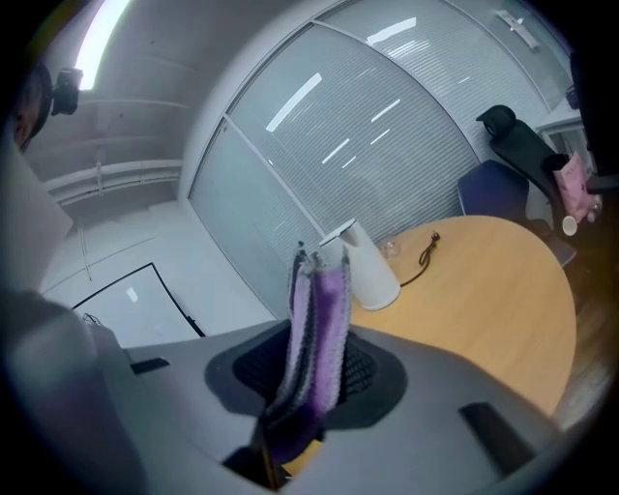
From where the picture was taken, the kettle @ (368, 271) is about 363 mm away.
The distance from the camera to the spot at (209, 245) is 1488 mm.
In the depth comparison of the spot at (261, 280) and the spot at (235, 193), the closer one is the spot at (235, 193).
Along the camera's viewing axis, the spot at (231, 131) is 975 mm out.
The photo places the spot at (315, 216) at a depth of 991 mm.
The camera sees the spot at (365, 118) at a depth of 648 mm.
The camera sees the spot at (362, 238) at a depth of 358 mm.
